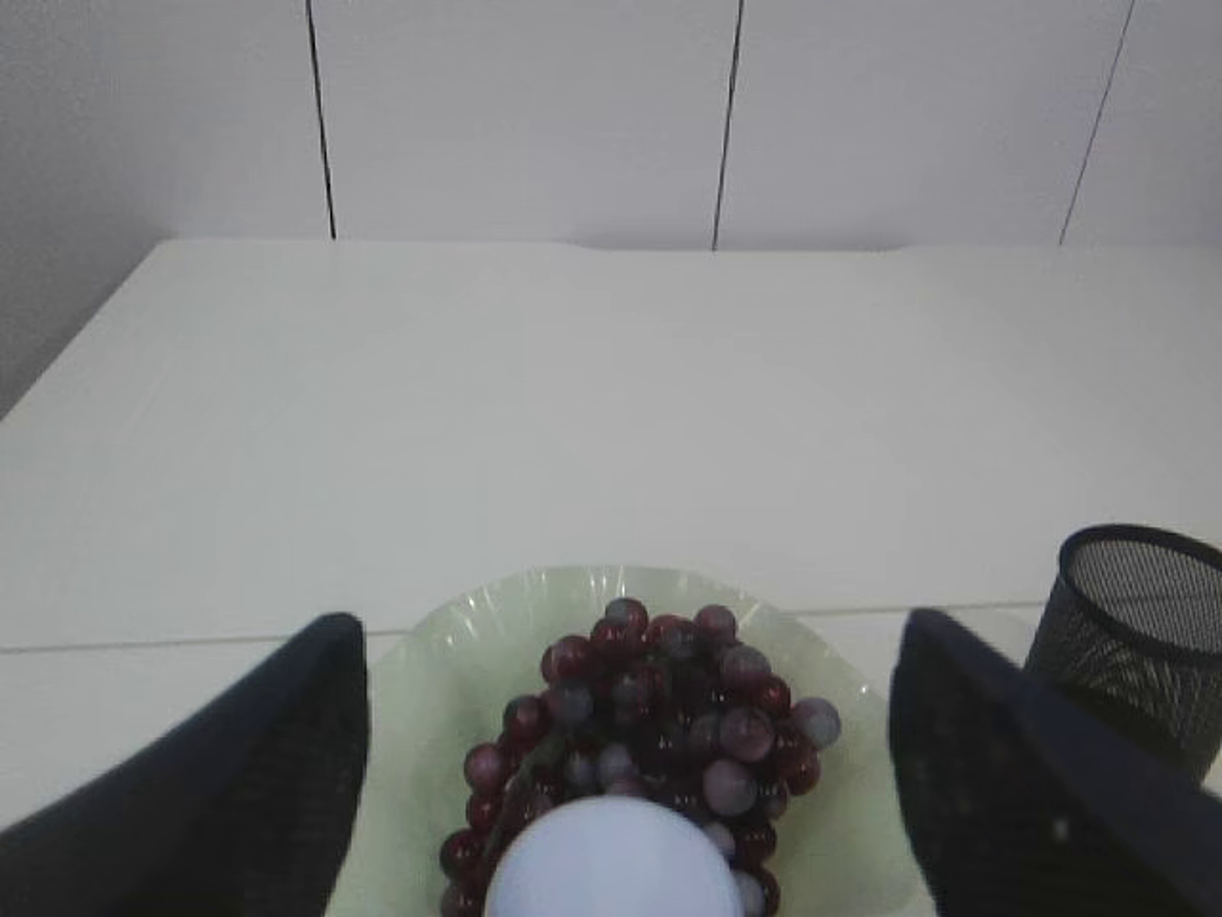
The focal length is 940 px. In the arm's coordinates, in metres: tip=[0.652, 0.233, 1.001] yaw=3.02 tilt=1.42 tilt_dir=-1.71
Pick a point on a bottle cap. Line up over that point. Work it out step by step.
Bottle cap: pixel (617, 862)
Spot straight below the gripper: (603, 893)
Offset right in the picture ≈ 0.002 m
Offset up in the picture ≈ 0.005 m
Picture right, in the arm's axes = (cos(yaw), sin(yaw)) = (cos(3.02), sin(3.02)) = (-0.993, 0.121)
Picture up, in the arm's axes = (-sin(yaw), cos(yaw)) = (-0.121, -0.993)
Move = offset right × picture right + offset up × picture up = 0.002 × (-0.993, 0.121) + 0.005 × (-0.121, -0.993) = (-0.003, -0.005) m
New position = tip + move = (0.652, 0.233) + (-0.003, -0.005) = (0.649, 0.228) m
Length of the move = √((-0.003)² + (-0.005)²) = 0.006 m
Lined up before the move (within 0.02 m)? 0.006 < 0.02, so yes
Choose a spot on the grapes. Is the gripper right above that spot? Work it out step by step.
Grapes: pixel (657, 719)
Spot straight below the gripper: (603, 893)
Offset right in the picture ≈ 0.029 m
Offset up in the picture ≈ 0.165 m
Picture right, in the arm's axes = (cos(yaw), sin(yaw)) = (cos(3.02), sin(3.02)) = (-0.993, 0.121)
Picture up, in the arm's axes = (-sin(yaw), cos(yaw)) = (-0.121, -0.993)
Move = offset right × picture right + offset up × picture up = 0.029 × (-0.993, 0.121) + 0.165 × (-0.121, -0.993) = (-0.049, -0.160) m
New position = tip + move = (0.652, 0.233) + (-0.049, -0.160) = (0.603, 0.073) m
Length of the move = √((-0.049)² + (-0.160)²) = 0.167 m
Lined up (within 0.02 m)? 0.167 ≥ 0.02, so no
